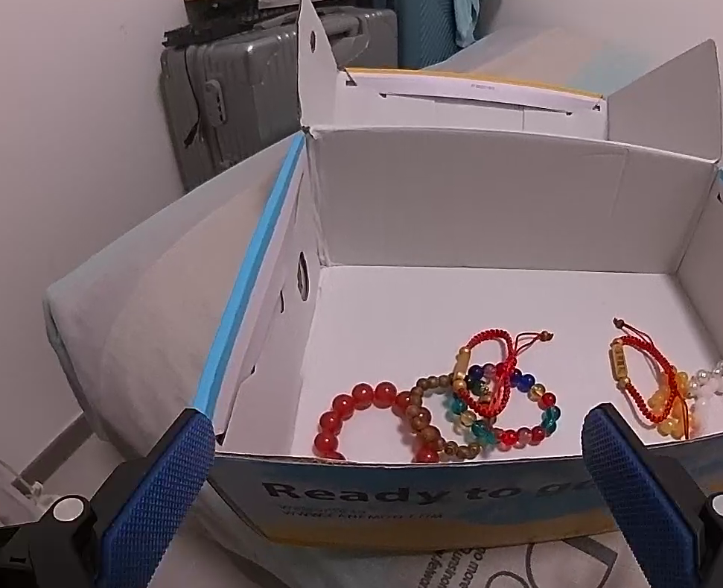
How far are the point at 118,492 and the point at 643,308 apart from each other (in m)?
0.38

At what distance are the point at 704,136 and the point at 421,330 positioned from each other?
0.999ft

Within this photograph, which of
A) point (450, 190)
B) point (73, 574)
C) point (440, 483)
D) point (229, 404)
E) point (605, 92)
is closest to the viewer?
point (73, 574)

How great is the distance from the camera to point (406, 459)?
0.820ft

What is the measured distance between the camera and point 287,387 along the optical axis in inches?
10.19

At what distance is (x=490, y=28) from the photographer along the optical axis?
4.031ft

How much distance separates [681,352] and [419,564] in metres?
0.25

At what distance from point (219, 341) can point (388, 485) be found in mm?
82

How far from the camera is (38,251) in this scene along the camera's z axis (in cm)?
68.1

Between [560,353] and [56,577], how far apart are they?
1.037ft

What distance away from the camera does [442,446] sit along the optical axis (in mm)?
250

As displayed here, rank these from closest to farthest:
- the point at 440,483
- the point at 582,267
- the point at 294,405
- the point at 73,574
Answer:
the point at 73,574
the point at 440,483
the point at 294,405
the point at 582,267

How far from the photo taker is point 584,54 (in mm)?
952

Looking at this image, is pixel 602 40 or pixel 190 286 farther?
pixel 602 40

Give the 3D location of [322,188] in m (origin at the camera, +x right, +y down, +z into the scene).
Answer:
(-0.029, -0.078, 0.331)

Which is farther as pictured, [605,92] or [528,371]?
[605,92]

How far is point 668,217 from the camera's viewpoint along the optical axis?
12.64 inches

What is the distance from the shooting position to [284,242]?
238mm

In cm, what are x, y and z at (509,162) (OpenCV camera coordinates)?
(10.6, -9.5, 30.8)

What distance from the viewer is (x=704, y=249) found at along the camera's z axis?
311 mm

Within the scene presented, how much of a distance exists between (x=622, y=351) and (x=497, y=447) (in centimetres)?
12.7

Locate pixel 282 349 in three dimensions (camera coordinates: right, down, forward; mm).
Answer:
(-44, 30, 251)

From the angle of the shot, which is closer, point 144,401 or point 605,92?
point 144,401
